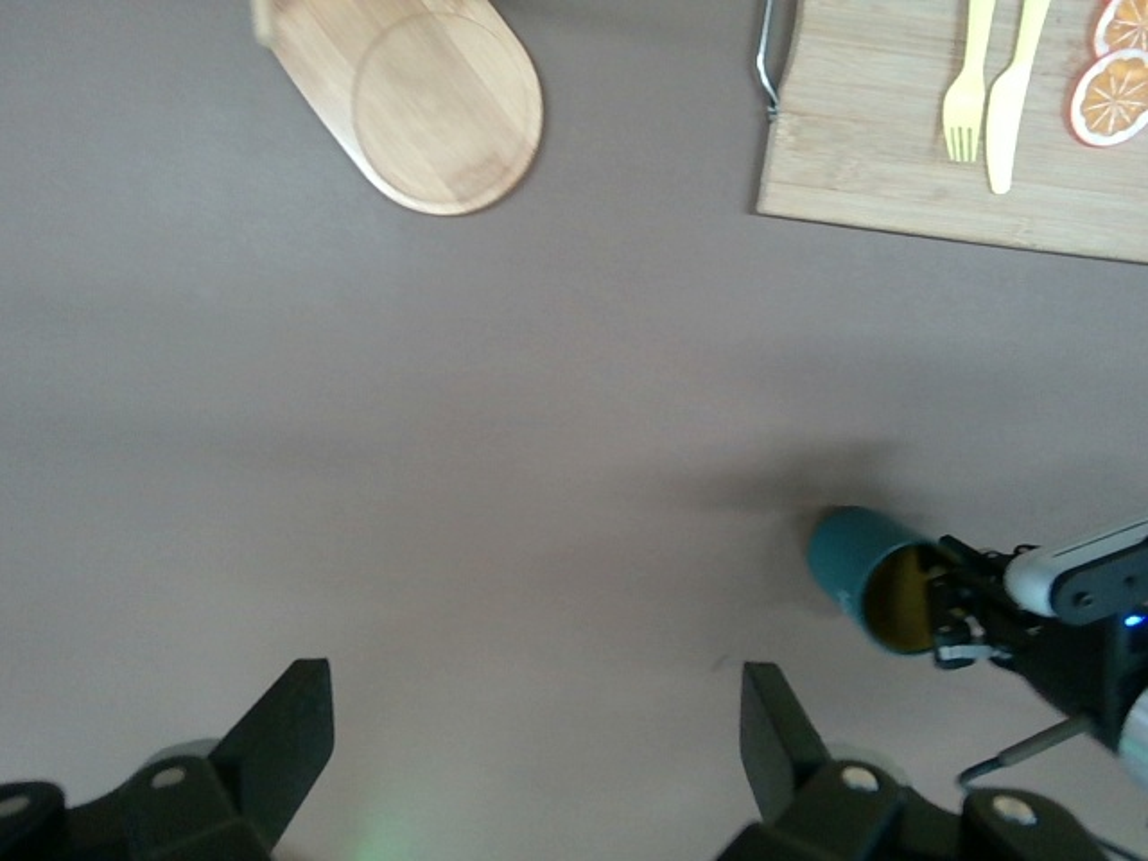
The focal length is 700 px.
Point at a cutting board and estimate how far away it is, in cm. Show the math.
Location: (424, 88)
Opposite edges: (313, 107), (542, 107)
Apparent size = 542 - 313 = 229 px
Actual size ≈ 15.7 cm
Depth = focal length × actual size / apparent size = 700 × 15.7 / 229 = 48.0 cm
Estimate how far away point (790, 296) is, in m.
0.512
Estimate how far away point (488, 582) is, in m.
0.567
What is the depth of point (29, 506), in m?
0.553
